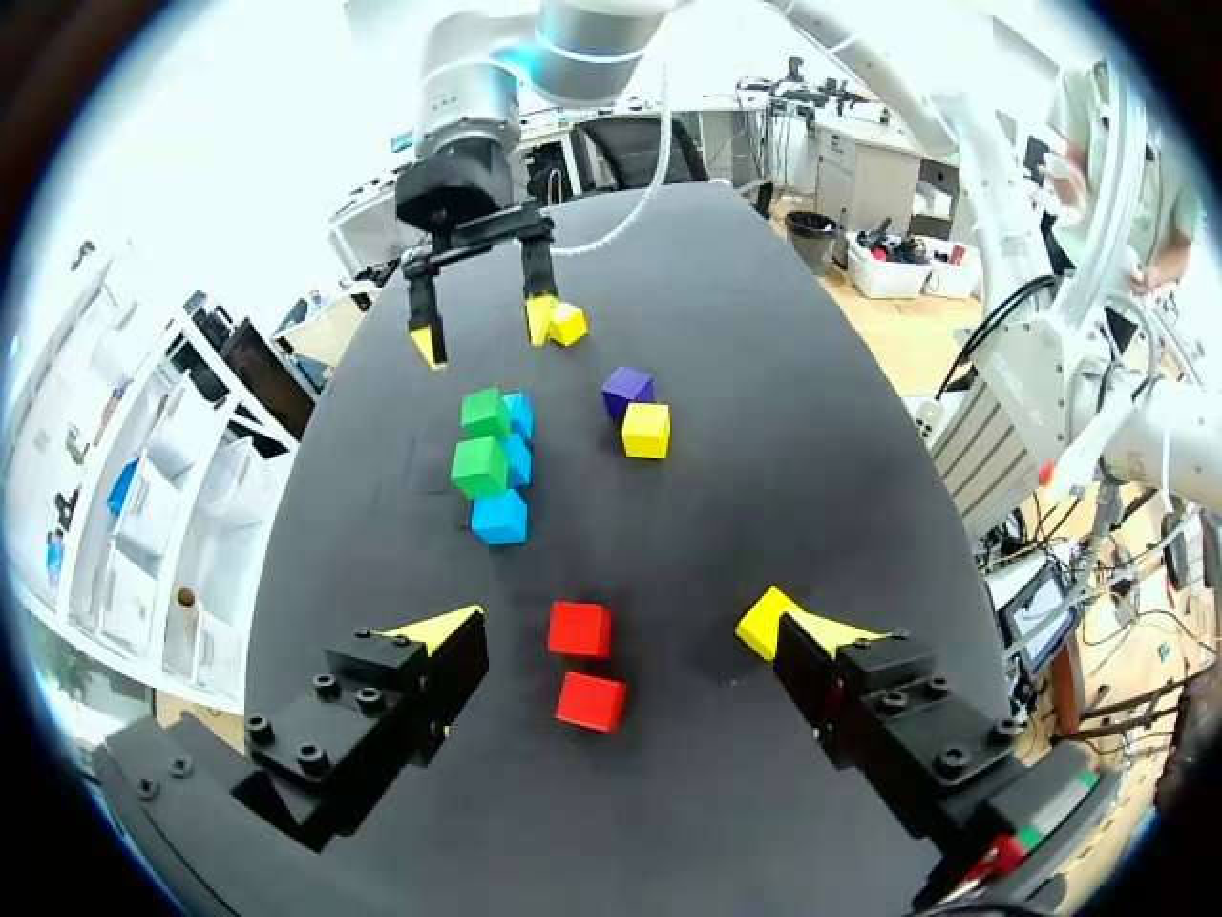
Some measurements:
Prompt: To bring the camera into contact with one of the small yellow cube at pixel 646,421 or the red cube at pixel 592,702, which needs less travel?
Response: the red cube

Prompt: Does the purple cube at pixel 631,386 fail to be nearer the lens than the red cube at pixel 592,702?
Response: yes

